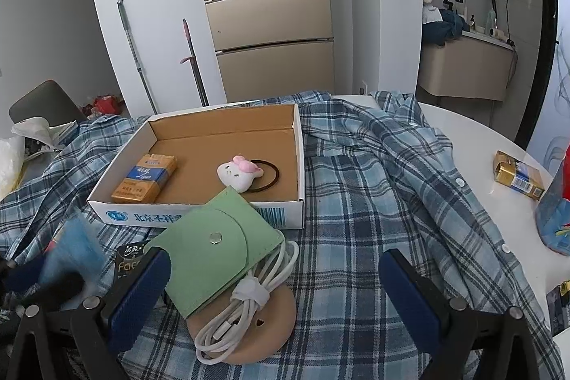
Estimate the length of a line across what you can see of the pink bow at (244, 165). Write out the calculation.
True size ≈ 3.0 cm
Endpoints: (233, 158), (256, 172)
Size in pixels = √((256 − 233)² + (172 − 158)²) = 27 px
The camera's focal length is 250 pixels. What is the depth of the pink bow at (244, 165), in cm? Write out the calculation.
Depth = focal length × true size ÷ size in pixels = 250 × 3.0 ÷ 27 = 27.8 cm
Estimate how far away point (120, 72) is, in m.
1.457
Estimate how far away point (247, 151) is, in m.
0.327
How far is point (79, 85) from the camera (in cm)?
226.5
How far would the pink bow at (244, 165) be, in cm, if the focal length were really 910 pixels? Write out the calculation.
Depth = focal length × true size ÷ size in pixels = 910 × 3.0 ÷ 27 = 101.1 cm
